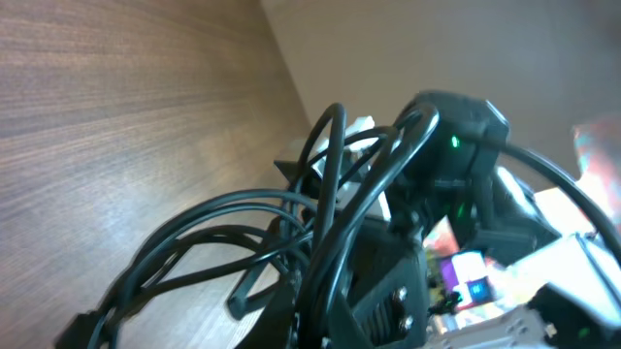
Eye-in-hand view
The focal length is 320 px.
Prompt: The spot at pixel 499,229 is it farther from camera than the spot at pixel 607,99?
[A] No
[B] Yes
Response: A

Prompt: Estimate the distance between the camera and the spot at pixel 175,75.
[A] 26.2 centimetres
[B] 42.2 centimetres
Response: B

Prompt: Would you say the spot at pixel 65,142 or the spot at pixel 442,282 is farther from the camera?
[A] the spot at pixel 442,282
[B] the spot at pixel 65,142
Response: A

Prompt: Check whether the spot at pixel 578,45 lies at a greater depth than the spot at pixel 97,251.
[A] No
[B] Yes
Response: B

Prompt: How far would I have to move to get from the spot at pixel 97,251 to the spot at pixel 175,75 in a straight line?
[A] 46.0 centimetres
[B] 25.8 centimetres
Response: B

